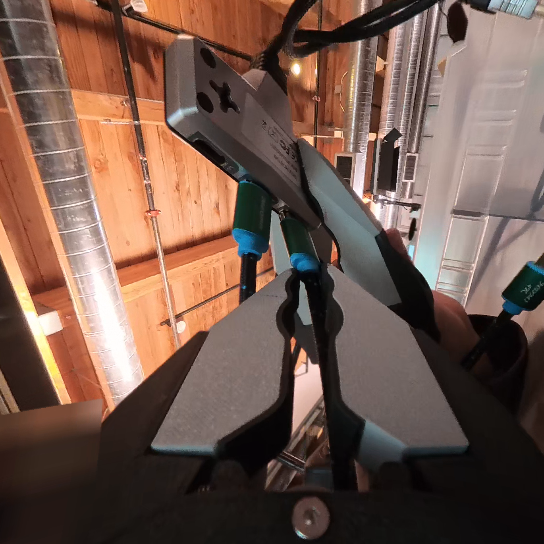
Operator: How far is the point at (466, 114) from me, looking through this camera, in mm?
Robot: approximately 237 mm
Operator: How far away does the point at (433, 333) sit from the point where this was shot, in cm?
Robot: approximately 16.7 cm
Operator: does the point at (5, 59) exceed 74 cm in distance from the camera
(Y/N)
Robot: Y
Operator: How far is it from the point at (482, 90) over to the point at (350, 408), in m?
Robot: approximately 0.264 m
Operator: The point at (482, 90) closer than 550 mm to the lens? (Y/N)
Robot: Y
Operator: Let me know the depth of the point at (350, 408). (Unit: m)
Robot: approximately 0.067 m
